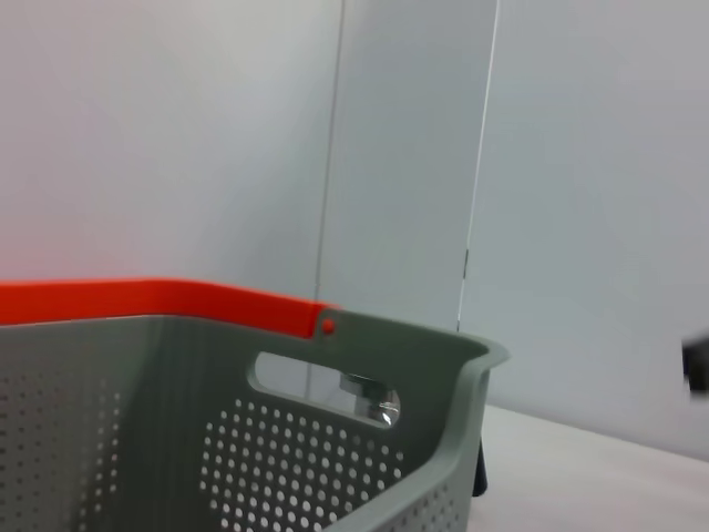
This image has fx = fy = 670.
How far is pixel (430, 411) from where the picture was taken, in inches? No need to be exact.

About 15 in from the camera.

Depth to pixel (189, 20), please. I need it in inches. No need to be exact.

About 19 in from the camera.

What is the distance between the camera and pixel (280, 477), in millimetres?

433 mm or so.

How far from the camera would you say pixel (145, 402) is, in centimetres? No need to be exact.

It's roughly 45 cm from the lens.

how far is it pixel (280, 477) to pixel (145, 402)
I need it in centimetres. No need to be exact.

I get 10 cm.

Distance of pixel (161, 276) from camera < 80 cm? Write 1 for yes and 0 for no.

1

